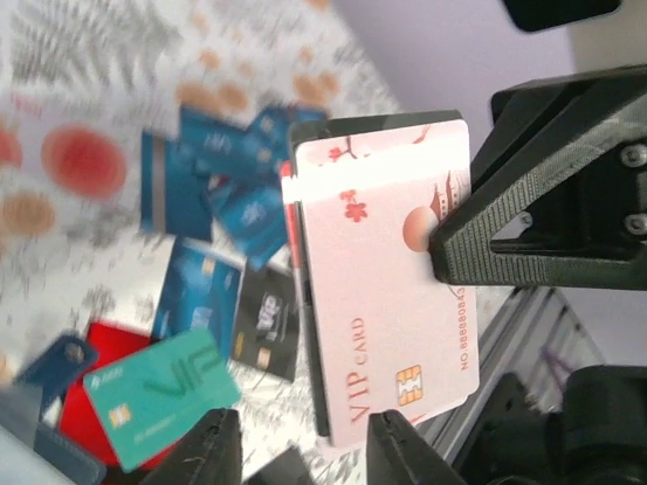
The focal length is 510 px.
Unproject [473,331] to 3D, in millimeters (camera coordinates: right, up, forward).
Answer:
(45, -27, 154)

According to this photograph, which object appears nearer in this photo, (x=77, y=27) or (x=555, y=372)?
(x=77, y=27)

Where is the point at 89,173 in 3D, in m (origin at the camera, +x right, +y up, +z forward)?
(-0.151, 0.044, 0.318)

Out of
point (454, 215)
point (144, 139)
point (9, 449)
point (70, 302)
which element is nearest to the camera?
point (454, 215)

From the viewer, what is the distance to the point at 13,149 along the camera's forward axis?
292mm

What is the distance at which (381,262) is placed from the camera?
134 mm

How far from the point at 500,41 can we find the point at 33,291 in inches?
22.68

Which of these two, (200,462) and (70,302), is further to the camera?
(70,302)

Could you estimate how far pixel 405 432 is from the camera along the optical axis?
0.261ft

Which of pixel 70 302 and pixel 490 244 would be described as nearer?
pixel 490 244

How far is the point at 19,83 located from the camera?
312 mm

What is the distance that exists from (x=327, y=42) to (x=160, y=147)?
0.300 m

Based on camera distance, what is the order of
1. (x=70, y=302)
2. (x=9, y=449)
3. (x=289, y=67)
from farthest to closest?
(x=289, y=67), (x=70, y=302), (x=9, y=449)

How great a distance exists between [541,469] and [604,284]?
303mm

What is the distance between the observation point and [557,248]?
0.534ft

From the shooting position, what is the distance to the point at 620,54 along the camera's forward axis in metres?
0.171

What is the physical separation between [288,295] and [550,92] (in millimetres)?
255

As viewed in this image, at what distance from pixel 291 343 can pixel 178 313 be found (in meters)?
0.090

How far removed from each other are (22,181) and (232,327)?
15.6 cm

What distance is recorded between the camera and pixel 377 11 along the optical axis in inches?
27.01

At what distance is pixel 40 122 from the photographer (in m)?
0.311

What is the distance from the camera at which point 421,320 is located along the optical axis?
0.143 meters

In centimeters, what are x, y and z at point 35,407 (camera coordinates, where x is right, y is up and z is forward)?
(-13.6, -7.8, 22.8)
